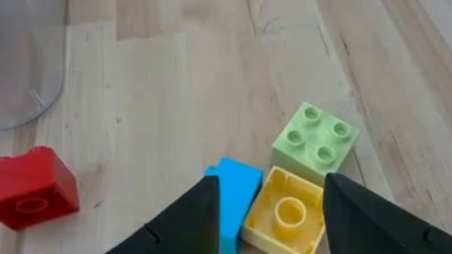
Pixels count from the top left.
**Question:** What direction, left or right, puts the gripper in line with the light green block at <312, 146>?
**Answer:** Right

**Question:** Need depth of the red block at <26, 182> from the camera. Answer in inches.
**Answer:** 6.6 inches

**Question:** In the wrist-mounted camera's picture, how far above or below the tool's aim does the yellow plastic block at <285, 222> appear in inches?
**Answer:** 1.8 inches down

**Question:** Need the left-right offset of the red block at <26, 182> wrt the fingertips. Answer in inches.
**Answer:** 3.9 inches left

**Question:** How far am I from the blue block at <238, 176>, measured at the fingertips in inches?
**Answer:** 2.4 inches

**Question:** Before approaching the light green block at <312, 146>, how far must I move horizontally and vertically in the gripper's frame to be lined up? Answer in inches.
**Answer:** 1.0 inches right and 0.8 inches down

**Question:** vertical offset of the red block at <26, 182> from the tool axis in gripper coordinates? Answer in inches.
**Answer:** 1.1 inches down

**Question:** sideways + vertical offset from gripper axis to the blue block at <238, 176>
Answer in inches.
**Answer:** 0.4 inches left and 1.0 inches down

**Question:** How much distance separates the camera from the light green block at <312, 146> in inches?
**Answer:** 7.4 inches

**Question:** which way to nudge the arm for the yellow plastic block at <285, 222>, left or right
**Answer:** Right

